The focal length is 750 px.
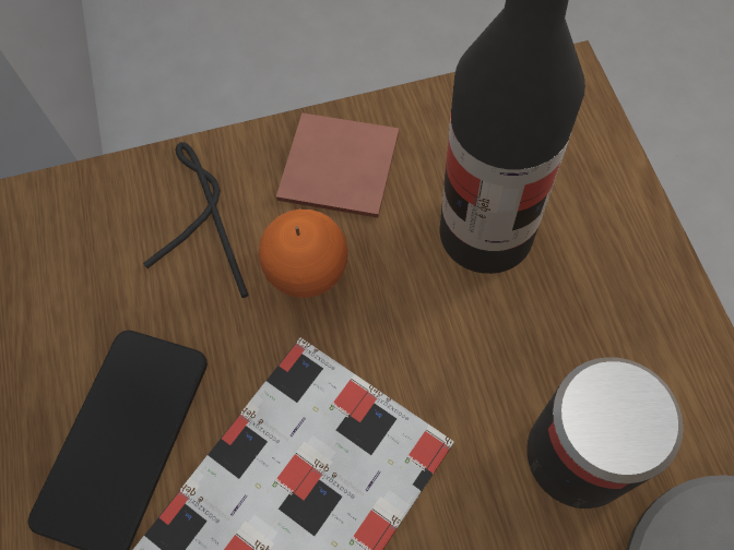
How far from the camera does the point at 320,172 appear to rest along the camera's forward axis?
631 mm

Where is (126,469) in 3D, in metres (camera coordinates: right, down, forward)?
(-0.169, 0.137, 0.531)

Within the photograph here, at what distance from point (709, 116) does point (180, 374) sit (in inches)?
60.52

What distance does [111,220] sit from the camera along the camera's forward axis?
0.627 meters

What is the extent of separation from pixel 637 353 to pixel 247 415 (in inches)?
11.47

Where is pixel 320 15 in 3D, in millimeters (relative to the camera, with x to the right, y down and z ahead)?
(-116, -648, 1884)

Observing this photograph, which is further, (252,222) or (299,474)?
(252,222)

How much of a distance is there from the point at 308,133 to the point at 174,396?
0.248 metres

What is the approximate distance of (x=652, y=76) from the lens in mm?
1764

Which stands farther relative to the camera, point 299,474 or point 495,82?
point 299,474

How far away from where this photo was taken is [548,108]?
41.5cm

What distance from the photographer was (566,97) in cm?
41.7

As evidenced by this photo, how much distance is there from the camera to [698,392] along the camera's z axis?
546mm

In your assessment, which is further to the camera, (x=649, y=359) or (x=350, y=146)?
(x=350, y=146)

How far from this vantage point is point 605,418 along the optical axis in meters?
0.431

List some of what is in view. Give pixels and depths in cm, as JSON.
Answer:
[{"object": "tile", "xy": [339, 165], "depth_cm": 63.3}, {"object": "phone", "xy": [118, 444], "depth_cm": 53.9}, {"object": "can", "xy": [604, 433], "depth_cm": 42.7}]

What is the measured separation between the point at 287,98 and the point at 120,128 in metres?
0.394

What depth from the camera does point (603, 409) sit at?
43.3cm
